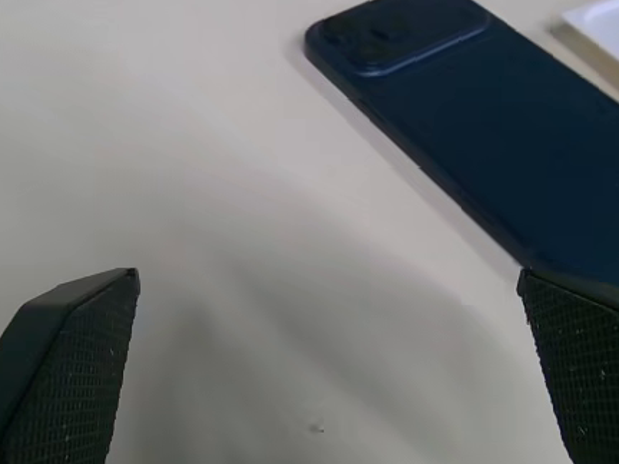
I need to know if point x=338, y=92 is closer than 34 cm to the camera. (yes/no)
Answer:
yes
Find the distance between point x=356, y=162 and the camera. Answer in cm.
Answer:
20.8 cm
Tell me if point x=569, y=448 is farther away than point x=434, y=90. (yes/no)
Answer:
no
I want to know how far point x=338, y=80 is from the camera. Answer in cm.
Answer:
21.9 cm
